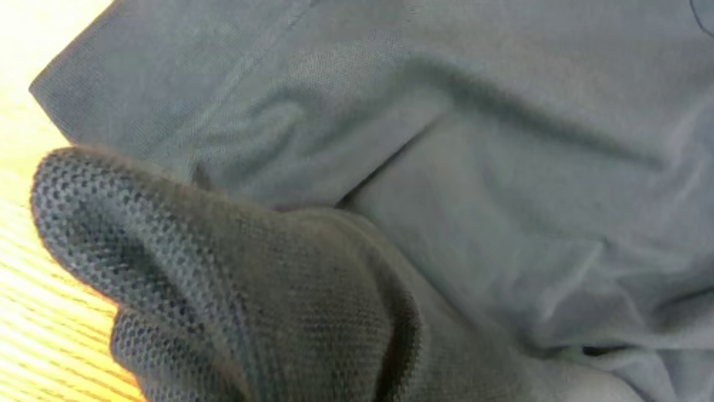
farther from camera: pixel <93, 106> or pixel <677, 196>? pixel <677, 196>
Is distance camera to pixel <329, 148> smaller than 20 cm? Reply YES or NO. NO
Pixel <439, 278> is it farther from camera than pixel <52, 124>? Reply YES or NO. YES
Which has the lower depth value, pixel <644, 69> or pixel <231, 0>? pixel <231, 0>
